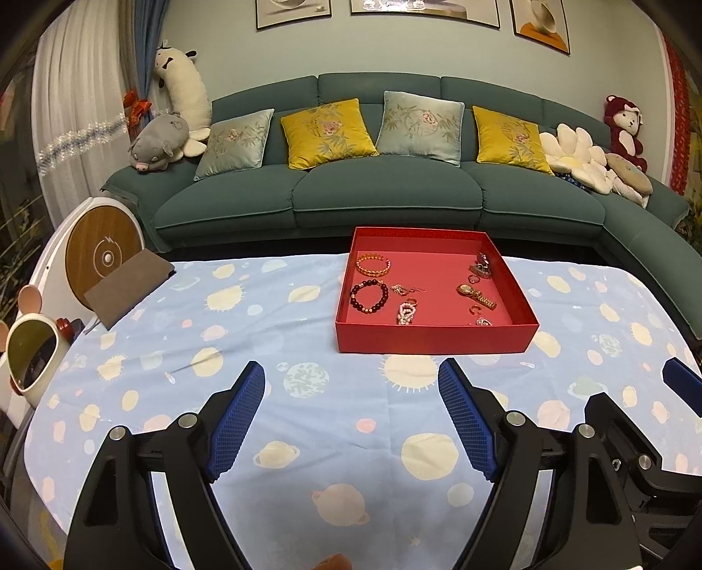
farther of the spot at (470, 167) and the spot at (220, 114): The spot at (220, 114)
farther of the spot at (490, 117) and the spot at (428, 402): The spot at (490, 117)
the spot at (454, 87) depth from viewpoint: 1.136 m
